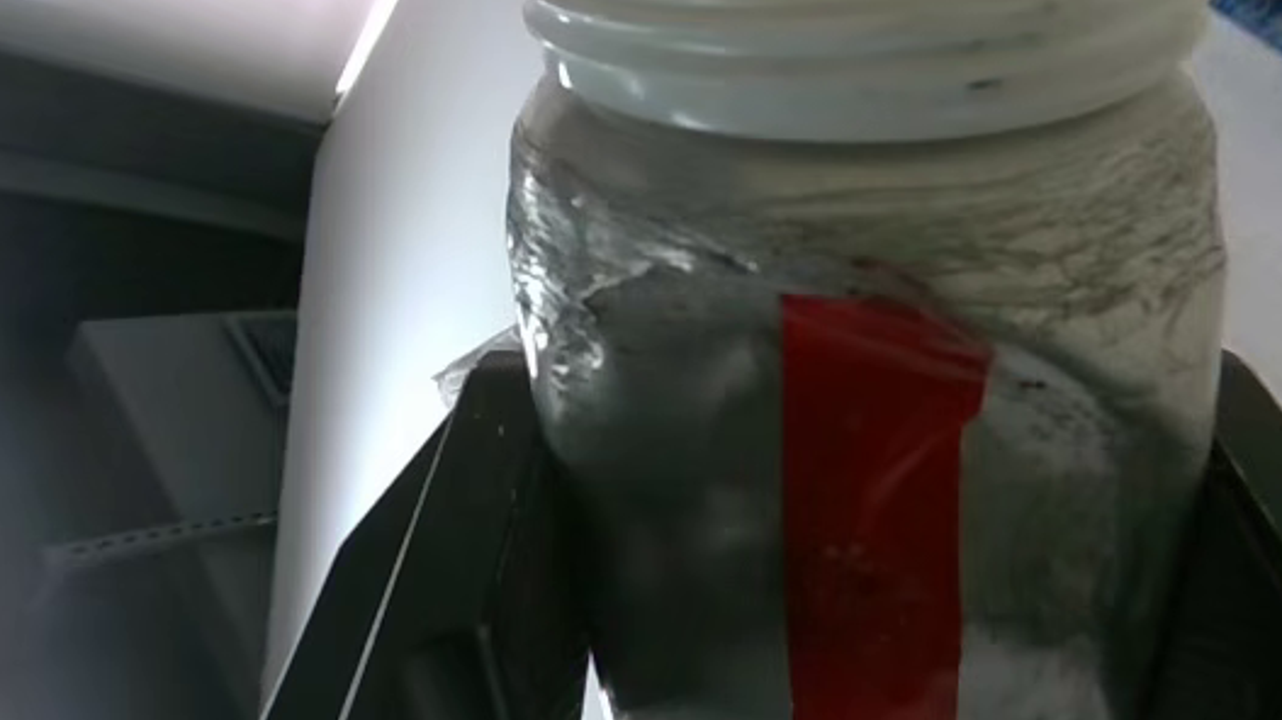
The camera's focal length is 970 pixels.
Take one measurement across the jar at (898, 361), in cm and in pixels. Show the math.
Physical size ~ 4.7 cm
Endpoints: (529, 361), (1217, 361)
Size in pixels = 1217 - 529 = 688 px
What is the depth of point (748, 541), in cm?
6.3
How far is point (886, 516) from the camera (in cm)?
6.0
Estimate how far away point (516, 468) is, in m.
0.069
